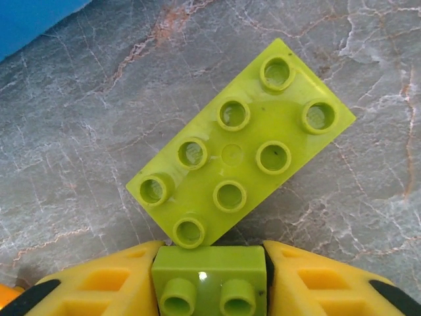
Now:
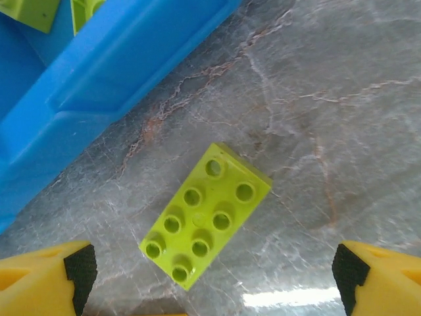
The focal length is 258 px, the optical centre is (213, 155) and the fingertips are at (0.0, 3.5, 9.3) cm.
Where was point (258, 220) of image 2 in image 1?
[303, 177]
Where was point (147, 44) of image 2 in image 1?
out of view
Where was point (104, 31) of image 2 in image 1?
out of view
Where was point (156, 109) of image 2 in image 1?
out of view
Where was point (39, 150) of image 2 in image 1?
out of view
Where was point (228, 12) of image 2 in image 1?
out of view
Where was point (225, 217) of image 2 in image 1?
[282, 151]
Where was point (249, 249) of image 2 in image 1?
[282, 216]
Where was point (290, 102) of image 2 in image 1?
[383, 15]
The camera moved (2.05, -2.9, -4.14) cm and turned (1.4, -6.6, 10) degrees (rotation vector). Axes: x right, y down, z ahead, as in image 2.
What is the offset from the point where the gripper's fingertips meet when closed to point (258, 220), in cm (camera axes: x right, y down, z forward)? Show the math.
Match in image 1: (303, 177)
Lens distortion: small
Without the rotation = (303, 177) rotated by (-1.4, 6.6, -10) degrees = (341, 165)
Disparity in x = 341 − 258 = 83 px
Pixels from centre = 341 − 213 = 128 px
Depth = (focal length × move right − pixels from centre × move ahead) ÷ disparity = (258 × 2.05 − 128 × (-4.14)) ÷ 83 = (528.9 − (-529.92)) ÷ 83 = 1058.82 ÷ 83 = 12.8 cm
Right of the camera = (x − centre x) × depth ÷ focal length = (258 − 213) × 12.8 ÷ 258 = 2.2 cm
Down from the camera = (y − centre y) × depth ÷ focal length = (220 − 155) × 12.8 ÷ 258 = 3.2 cm
From the fingertips = (right, down, depth) − fingertips = (2.2, 3.2, 12.8) − (0.0, 3.5, 9.3) = (2.2, -0.3, 3.5) cm
Between the fingers? no
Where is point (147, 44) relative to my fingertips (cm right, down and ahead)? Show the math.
Match in image 1: out of view, so can't triangulate
Depth ≈ 8.9 cm
Right of the camera = (x − centre x) × depth ÷ focal length = (147 − 213) × 8.9 ÷ 258 = -2.3 cm
Down from the camera = (y − centre y) × depth ÷ focal length = (44 − 155) × 8.9 ÷ 258 = -3.8 cm
From the fingertips = (right, down, depth) − fingertips = (-2.3, -3.8, 8.9) − (0.0, 3.5, 9.3) = (-2.3, -7.3, -0.4) cm
Between the fingers? no
